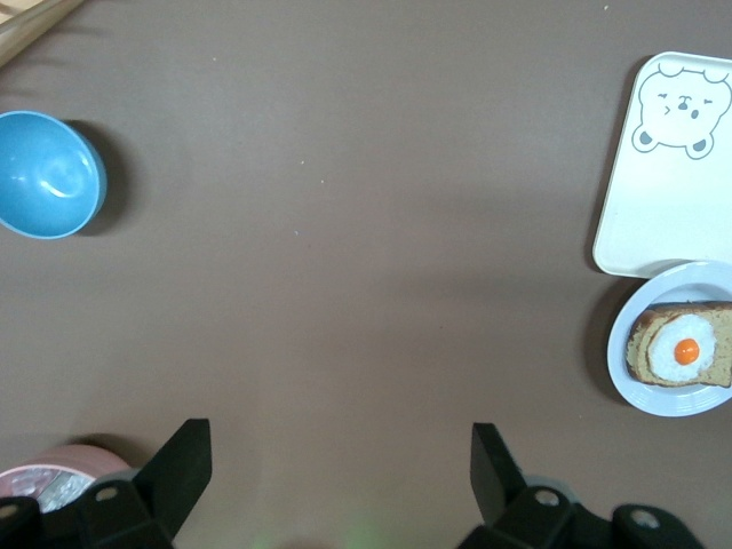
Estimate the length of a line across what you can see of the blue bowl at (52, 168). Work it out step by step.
Real size ≈ 13.2 cm
Opposite edges: (53, 118), (53, 238)
Size in the image = 238 - 118 = 120 px
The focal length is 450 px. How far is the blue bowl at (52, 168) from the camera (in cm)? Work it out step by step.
Depth = focal length × real size / size in the image = 450 × 13.2 / 120 = 49.5 cm
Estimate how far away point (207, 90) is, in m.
0.510
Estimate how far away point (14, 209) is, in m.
0.499
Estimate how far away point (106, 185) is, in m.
0.510
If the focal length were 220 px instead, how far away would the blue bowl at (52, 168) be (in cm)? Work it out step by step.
Depth = focal length × real size / size in the image = 220 × 13.2 / 120 = 24.2 cm
